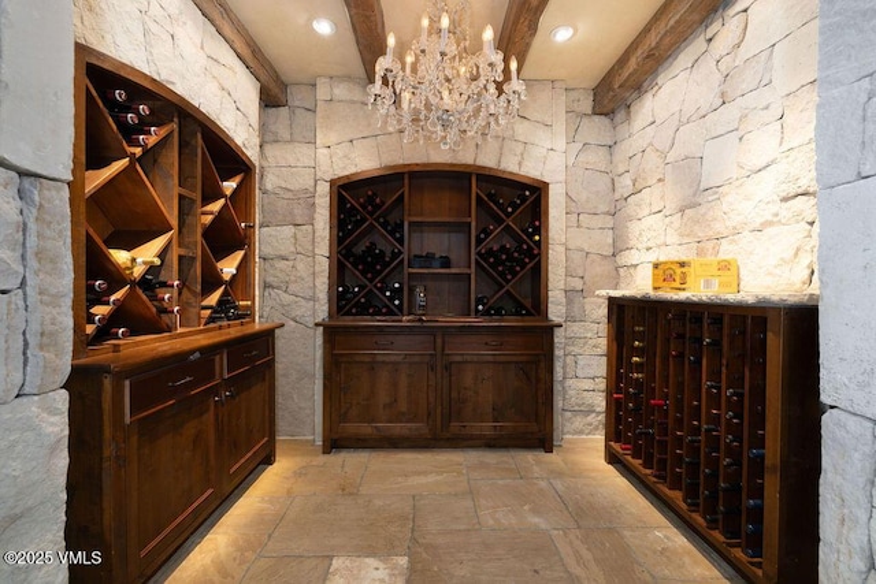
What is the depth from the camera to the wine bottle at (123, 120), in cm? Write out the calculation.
Opposite edges: (113, 119), (140, 119)
Actual span parallel to the image plane ≈ 11.4 cm
Span in pixels = 140 - 113 = 27 px
Focal length ≈ 440 px
Distance = focal length · actual span / span in pixels = 440 · 11.4 / 27 = 185.8 cm
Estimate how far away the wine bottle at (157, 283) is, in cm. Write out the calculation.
Opposite edges: (137, 285), (182, 282)
Actual span parallel to the image plane ≈ 20.8 cm
Span in pixels = √((182 - 137)² + (285 - 282)²) = 45 px
Distance = focal length · actual span / span in pixels = 440 · 20.8 / 45 = 203.4 cm
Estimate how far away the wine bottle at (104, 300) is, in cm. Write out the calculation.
Opposite edges: (86, 299), (121, 301)
Actual span parallel to the image plane ≈ 13.8 cm
Span in pixels = √((121 - 86)² + (301 - 299)²) = 35 px
Distance = focal length · actual span / span in pixels = 440 · 13.8 / 35 = 173.5 cm
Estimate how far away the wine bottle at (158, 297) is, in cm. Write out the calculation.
Opposite edges: (144, 295), (173, 298)
Actual span parallel to the image plane ≈ 13.8 cm
Span in pixels = √((173 - 144)² + (298 - 295)²) = 29 px
Distance = focal length · actual span / span in pixels = 440 · 13.8 / 29 = 209.4 cm
